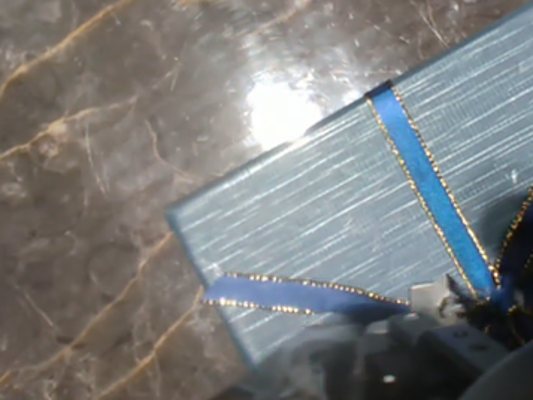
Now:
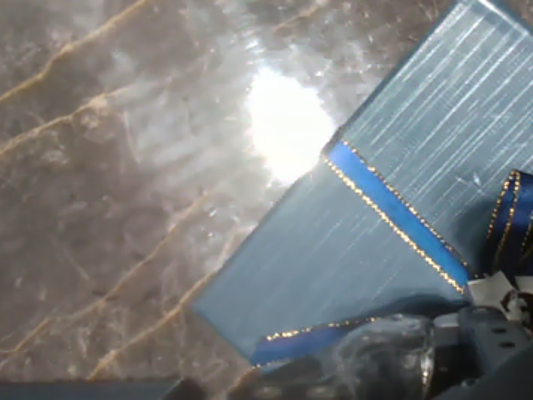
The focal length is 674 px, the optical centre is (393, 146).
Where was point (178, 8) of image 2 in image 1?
[142, 19]
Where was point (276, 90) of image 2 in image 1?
[254, 104]
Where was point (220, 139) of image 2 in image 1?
[192, 162]
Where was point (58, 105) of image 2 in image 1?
[14, 132]
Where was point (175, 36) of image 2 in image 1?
[139, 50]
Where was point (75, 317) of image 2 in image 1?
[39, 368]
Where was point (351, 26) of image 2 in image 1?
[334, 29]
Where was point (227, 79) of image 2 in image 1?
[199, 95]
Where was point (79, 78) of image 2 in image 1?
[36, 102]
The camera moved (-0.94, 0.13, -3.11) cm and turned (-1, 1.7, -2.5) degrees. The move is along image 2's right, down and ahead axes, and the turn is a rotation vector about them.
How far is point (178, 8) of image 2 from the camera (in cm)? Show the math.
Same point in image 1: (142, 19)
Lens distortion: small
Without the rotation = (142, 19) rotated by (1, -1.7, 2.5) degrees = (124, -6)
Shift in x = 124 - 178 = -54 px
Pixels from centre = 124 - 393 = -269 px
Depth = (focal length × move right - pixels from centre × move ahead) / shift = (674 × (-0.94) - (-269) × (-3.11)) / (-54) = (-633.56 - 836.59) / (-54) = -1470.15 / (-54) = 27.2 cm
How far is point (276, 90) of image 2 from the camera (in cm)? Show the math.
Same point in image 1: (254, 104)
Lens distortion: small
Without the rotation = (254, 104) rotated by (1, -1.7, 2.5) degrees = (235, 85)
Shift in x = 235 - 276 = -41 px
Pixels from centre = 235 - 393 = -158 px
Depth = (focal length × move right - pixels from centre × move ahead) / shift = (674 × (-0.94) - (-158) × (-3.11)) / (-41) = (-633.56 - 491.38) / (-41) = -1124.94 / (-41) = 27.4 cm
